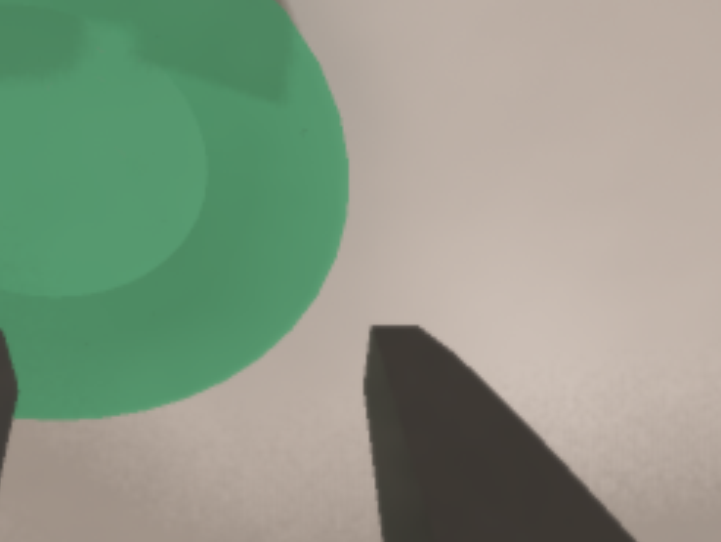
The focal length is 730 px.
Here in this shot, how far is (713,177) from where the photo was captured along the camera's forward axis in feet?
0.750

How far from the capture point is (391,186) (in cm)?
21.4

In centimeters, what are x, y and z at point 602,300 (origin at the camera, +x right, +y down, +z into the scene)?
(7.6, 0.8, 25.6)

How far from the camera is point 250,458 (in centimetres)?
28.8

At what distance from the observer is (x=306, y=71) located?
0.163 metres

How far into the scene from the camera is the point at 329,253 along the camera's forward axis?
0.199m

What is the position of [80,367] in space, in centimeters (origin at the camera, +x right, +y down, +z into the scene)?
(-8.8, 3.0, 22.5)

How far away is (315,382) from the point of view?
26.5cm

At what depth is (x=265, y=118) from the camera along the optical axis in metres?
0.178

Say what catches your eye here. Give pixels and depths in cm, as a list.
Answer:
- plate (4, 130): 17.8 cm

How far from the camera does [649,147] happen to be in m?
0.218
